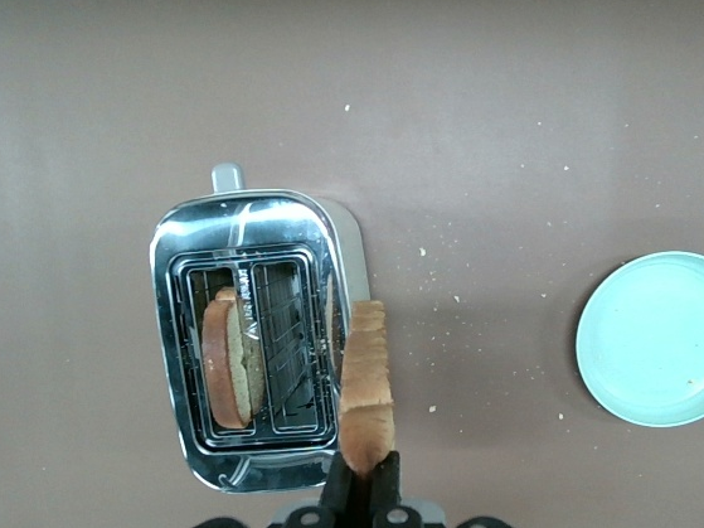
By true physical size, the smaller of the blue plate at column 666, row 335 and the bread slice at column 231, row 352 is the bread slice.
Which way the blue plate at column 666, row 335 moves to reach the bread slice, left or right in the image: left.
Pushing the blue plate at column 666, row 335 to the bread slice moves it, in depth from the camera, closer
